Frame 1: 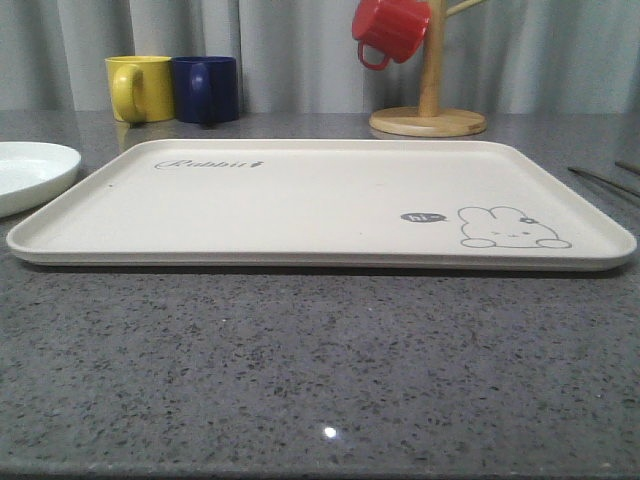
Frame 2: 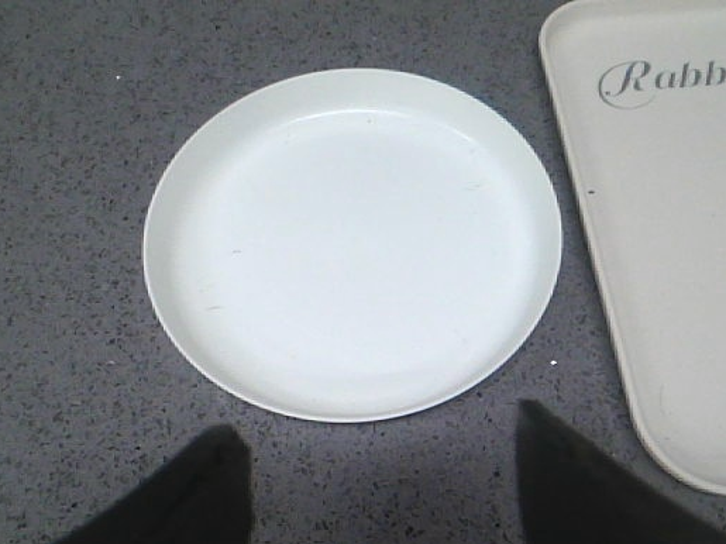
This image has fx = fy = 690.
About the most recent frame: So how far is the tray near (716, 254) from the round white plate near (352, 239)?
roughly 166 mm
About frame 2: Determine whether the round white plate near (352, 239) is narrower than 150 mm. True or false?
false
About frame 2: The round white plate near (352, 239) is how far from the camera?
roughly 328 mm
